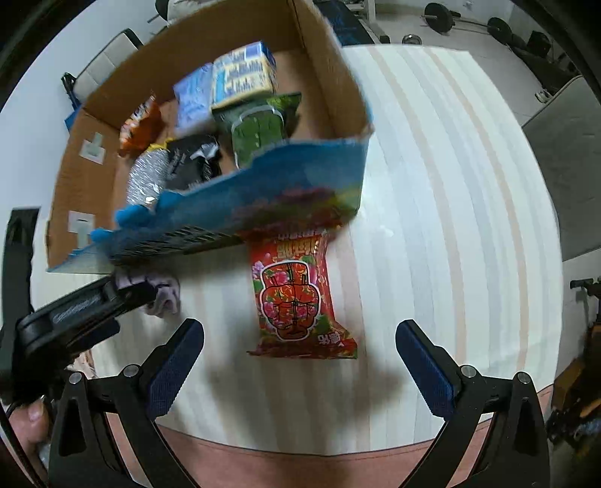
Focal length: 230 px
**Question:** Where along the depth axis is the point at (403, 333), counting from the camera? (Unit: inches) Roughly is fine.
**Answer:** 4 inches.

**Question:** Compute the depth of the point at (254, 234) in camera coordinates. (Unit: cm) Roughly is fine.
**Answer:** 17 centimetres.

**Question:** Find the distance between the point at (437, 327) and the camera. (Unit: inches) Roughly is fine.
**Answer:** 6 inches.

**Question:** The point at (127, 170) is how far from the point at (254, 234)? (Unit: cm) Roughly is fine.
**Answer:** 24 centimetres.

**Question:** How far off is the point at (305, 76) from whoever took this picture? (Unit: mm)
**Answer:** 198 millimetres.

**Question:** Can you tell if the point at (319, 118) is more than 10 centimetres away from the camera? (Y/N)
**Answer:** Y.

